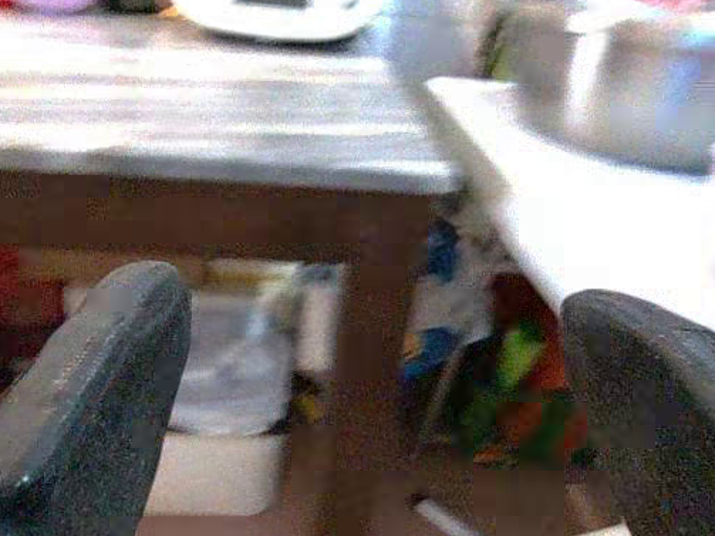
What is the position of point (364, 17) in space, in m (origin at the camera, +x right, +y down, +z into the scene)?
(0.009, -0.299, 0.681)

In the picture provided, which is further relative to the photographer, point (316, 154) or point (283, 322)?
point (283, 322)

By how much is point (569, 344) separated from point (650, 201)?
348mm

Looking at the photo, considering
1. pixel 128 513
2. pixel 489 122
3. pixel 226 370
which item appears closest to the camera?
pixel 128 513

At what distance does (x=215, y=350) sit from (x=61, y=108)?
53.2 centimetres

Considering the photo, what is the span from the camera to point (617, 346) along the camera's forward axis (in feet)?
0.277

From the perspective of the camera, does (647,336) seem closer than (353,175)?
Yes

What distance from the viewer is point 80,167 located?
0.355m

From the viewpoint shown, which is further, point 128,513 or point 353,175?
point 353,175

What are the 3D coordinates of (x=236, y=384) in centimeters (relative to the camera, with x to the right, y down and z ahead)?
(-17.6, 17.0, 83.4)

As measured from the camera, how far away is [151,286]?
3.41 inches

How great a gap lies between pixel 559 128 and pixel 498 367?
514 millimetres

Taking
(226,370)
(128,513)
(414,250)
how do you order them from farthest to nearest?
(226,370) > (414,250) > (128,513)

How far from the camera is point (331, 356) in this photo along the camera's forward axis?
0.500 meters

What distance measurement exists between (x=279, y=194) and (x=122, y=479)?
0.320m

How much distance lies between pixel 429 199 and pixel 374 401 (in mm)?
212

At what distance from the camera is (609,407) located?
86 millimetres

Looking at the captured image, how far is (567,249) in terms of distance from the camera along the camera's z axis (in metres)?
0.368

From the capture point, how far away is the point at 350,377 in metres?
0.506

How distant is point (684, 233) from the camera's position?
356 mm

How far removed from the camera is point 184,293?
9.6 centimetres

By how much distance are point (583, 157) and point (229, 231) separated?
28.9 centimetres

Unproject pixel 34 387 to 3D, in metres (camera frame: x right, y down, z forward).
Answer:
(-0.036, 0.013, 0.063)
